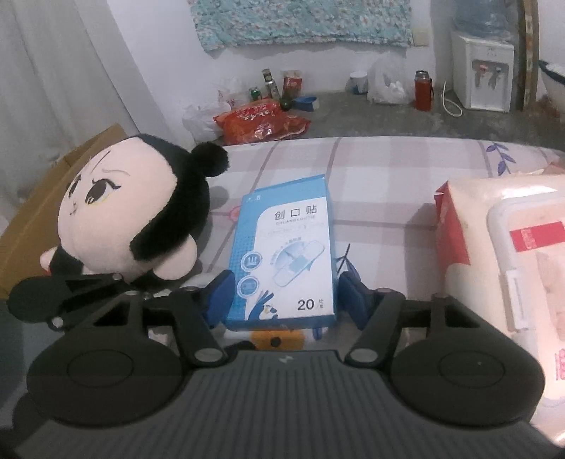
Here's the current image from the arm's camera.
1. Give me the width of the blue pack at [281, 262], please.
~7.3 cm.
2. Tell me the distance from the viewpoint to the blue pack at [281, 262].
~17.4 cm.
